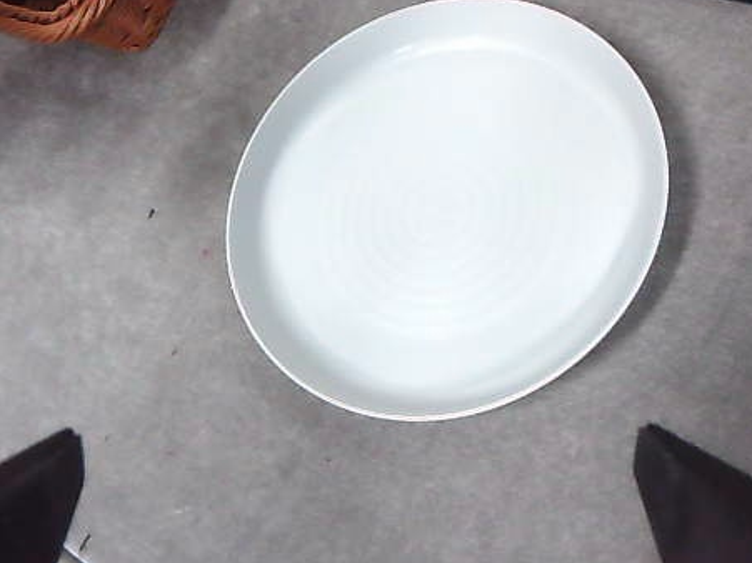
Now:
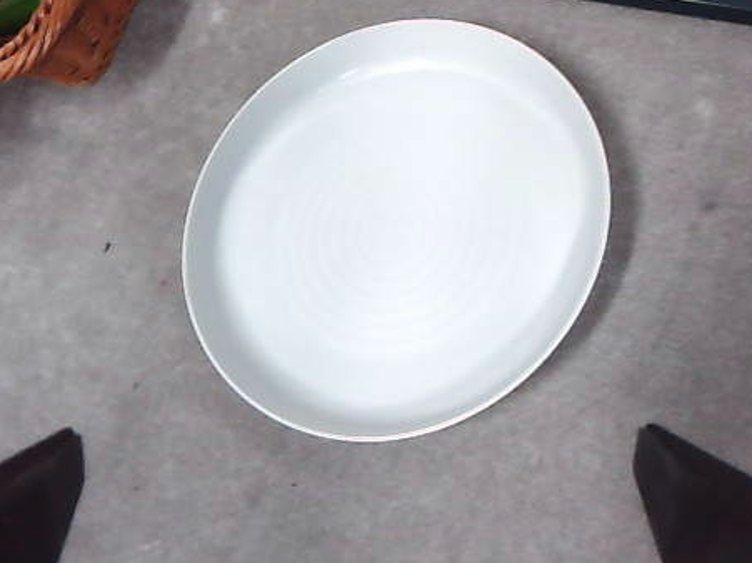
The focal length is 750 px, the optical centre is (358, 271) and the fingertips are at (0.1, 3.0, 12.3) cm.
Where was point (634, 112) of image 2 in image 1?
[696, 101]
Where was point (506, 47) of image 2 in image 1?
[565, 29]
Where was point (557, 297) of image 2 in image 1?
[607, 286]
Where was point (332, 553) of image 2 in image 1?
[363, 530]
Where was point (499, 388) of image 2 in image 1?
[541, 376]
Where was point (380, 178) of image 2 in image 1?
[428, 157]
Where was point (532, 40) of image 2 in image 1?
[594, 23]
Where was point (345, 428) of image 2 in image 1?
[383, 406]
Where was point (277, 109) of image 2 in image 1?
[328, 82]
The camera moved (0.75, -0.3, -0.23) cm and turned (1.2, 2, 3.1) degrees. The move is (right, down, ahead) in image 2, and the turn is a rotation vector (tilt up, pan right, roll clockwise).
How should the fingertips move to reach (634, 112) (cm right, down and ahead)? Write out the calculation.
Same point in image 1: (696, 101)
Lens distortion: small
Corrected for the turn = (696, 101) rotated by (-1.2, -2, -3.1) degrees = (654, 103)
Parallax in x = 654 − 634 = 20 px
Pixels from centre = 654 − 358 = 296 px
Depth = (focal length × move right − pixels from centre × move ahead) / parallax = (750 × 0.75 − 296 × (-0.23)) / 20 = (562.5 − (-68.08)) / 20 = 630.58 / 20 = 31.5 cm
Right of the camera = (x − centre x) × depth / focal length = (634 − 358) × 31.5 / 750 = 11.6 cm
Down from the camera = (y − centre y) × depth / focal length = (112 − 271) × 31.5 / 750 = -6.7 cm
From the fingertips = (right, down, depth) − fingertips = (11.6, -6.7, 31.5) − (0.1, 3.0, 12.3) = (11.5, -9.7, 19.2) cm
Between the fingers? no
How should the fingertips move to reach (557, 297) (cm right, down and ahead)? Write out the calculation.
Same point in image 1: (607, 286)
Lens distortion: small
Corrected for the turn = (607, 286) rotated by (-1.2, -2, -3.1) degrees = (579, 289)
Parallax in x = 579 − 557 = 22 px
Pixels from centre = 579 − 358 = 221 px
Depth = (focal length × move right − pixels from centre × move ahead) / parallax = (750 × 0.75 − 221 × (-0.23)) / 22 = (562.5 − (-50.83)) / 22 = 613.33 / 22 = 27.9 cm
Right of the camera = (x − centre x) × depth / focal length = (557 − 358) × 27.9 / 750 = 7.4 cm
Down from the camera = (y − centre y) × depth / focal length = (297 − 271) × 27.9 / 750 = 1.0 cm
From the fingertips = (right, down, depth) − fingertips = (7.4, 1.0, 27.9) − (0.1, 3.0, 12.3) = (7.3, -2.0, 15.6) cm
Between the fingers? no
